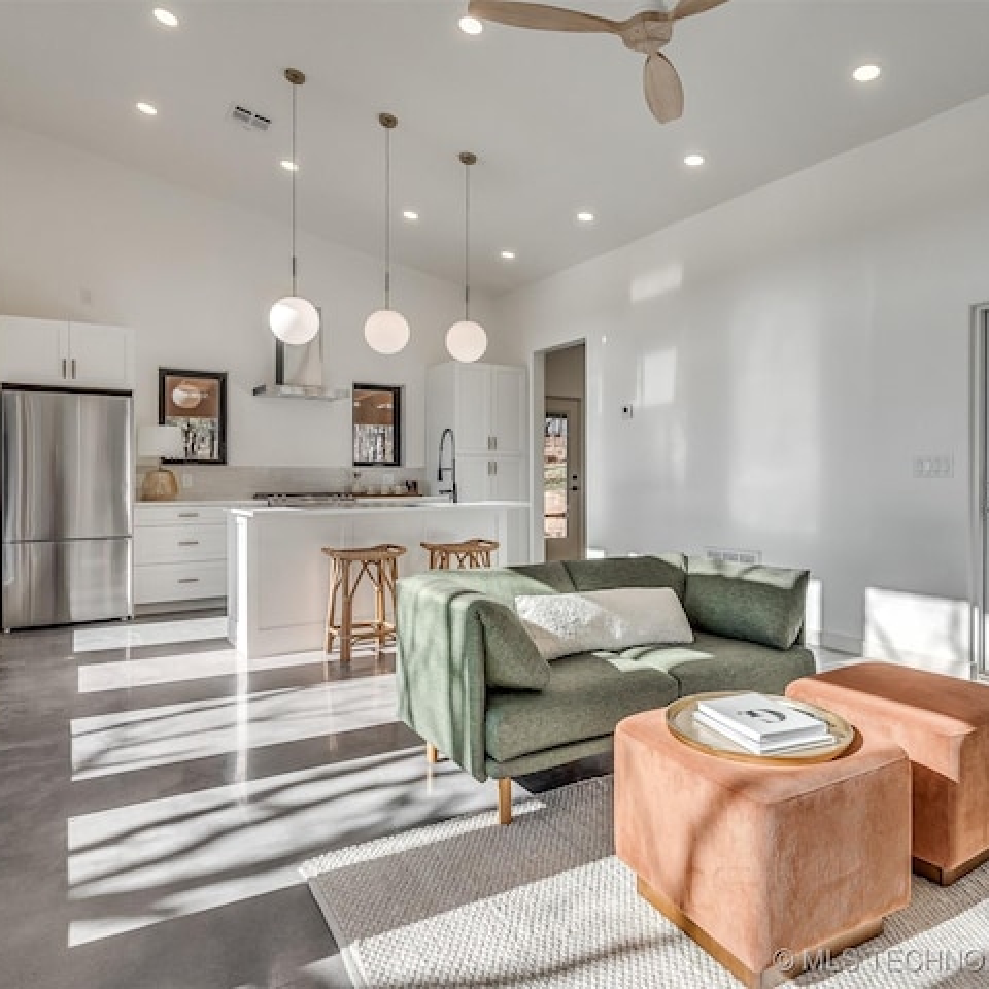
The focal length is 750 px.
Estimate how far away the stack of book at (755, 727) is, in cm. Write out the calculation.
Edge pixels: (694, 707), (834, 742)
True size ≈ 37.4 cm
Size in the image = sqrt((834 - 694)^2 + (742 - 707)^2) = 144 px
Depth = focal length * true size / size in the image = 750 * 37.4 / 144 = 194.8 cm
